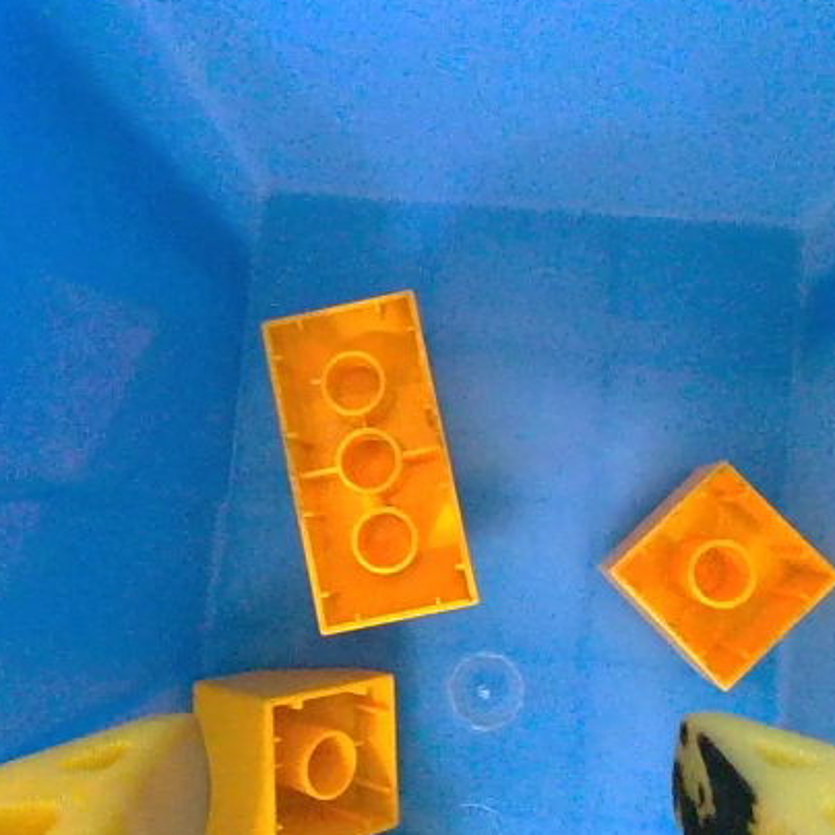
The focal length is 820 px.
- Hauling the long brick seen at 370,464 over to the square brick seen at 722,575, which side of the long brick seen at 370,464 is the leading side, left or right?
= right
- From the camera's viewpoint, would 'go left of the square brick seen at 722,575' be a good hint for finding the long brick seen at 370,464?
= yes
